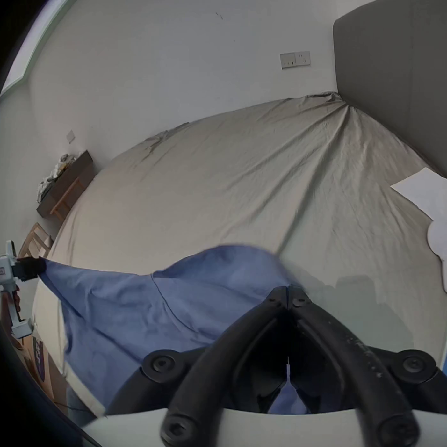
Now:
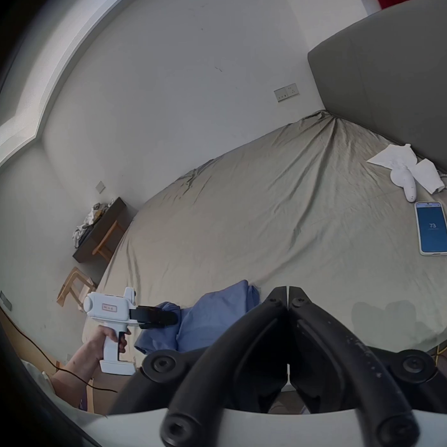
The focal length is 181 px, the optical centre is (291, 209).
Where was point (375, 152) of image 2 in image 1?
[402, 173]
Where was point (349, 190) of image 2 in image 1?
[357, 239]
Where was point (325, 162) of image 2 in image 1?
[324, 166]
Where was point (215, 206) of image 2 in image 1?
[157, 195]
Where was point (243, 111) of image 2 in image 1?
[237, 71]
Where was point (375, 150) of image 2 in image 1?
[402, 170]
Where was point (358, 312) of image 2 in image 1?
out of view
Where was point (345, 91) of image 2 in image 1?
[375, 74]
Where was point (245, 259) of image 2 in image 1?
[161, 315]
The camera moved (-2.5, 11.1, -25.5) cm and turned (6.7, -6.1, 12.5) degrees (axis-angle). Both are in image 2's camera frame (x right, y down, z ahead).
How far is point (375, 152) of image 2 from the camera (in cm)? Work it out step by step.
In image 1: (402, 173)
Lens distortion: too large to triangulate
Depth by eye ≈ 62.6 cm
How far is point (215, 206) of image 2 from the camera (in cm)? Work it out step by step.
In image 1: (157, 195)
Lens distortion: too large to triangulate
Depth by eye ≈ 76.4 cm
